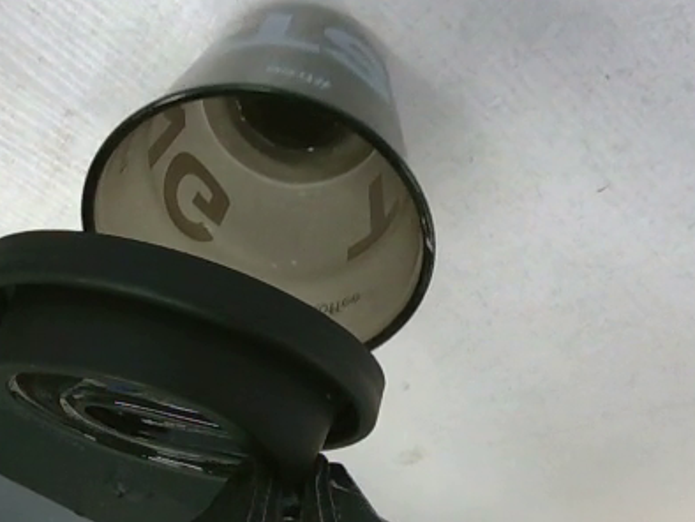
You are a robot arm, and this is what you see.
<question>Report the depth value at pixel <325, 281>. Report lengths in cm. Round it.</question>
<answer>21 cm</answer>
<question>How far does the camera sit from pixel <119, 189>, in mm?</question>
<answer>171 mm</answer>
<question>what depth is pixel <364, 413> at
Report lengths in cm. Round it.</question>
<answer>13 cm</answer>
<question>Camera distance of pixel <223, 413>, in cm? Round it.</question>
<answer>11 cm</answer>
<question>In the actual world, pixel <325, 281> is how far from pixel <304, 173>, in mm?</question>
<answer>50 mm</answer>
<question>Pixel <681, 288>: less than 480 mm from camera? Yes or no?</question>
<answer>Yes</answer>
